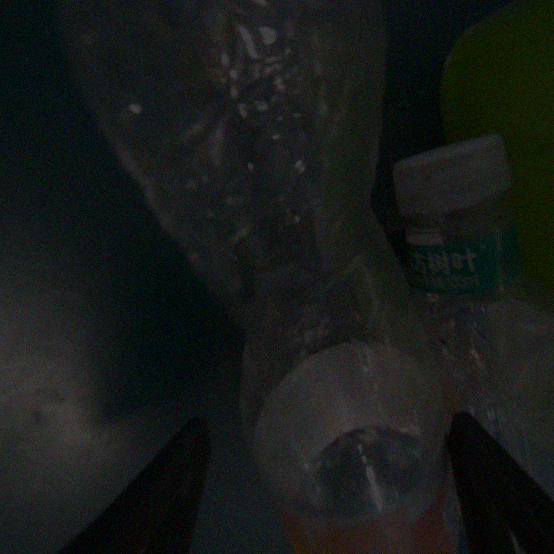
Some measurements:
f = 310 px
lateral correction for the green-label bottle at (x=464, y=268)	Right
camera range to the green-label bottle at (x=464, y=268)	10.7 centimeters
